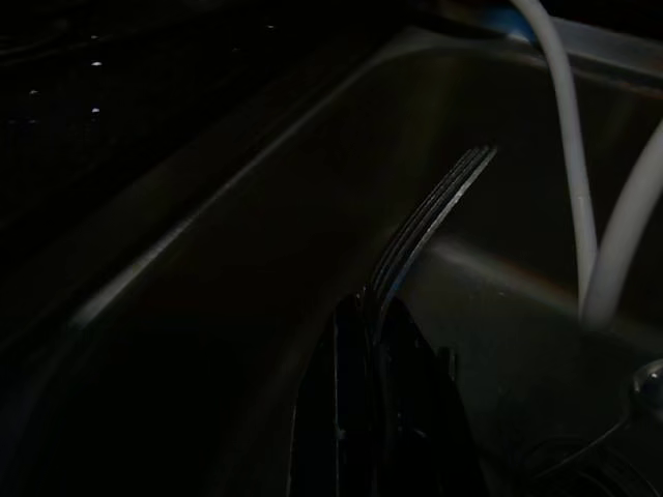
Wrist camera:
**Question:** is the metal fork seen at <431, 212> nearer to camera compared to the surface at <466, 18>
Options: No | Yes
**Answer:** Yes

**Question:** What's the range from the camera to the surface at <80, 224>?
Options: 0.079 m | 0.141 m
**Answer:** 0.141 m

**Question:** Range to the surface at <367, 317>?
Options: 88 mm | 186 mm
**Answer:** 88 mm

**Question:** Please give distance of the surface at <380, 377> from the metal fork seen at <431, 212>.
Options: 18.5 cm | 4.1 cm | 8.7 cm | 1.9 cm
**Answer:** 4.1 cm

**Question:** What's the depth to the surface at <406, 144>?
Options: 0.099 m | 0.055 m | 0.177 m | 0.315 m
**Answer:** 0.315 m

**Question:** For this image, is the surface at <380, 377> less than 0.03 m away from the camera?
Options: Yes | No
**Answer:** No

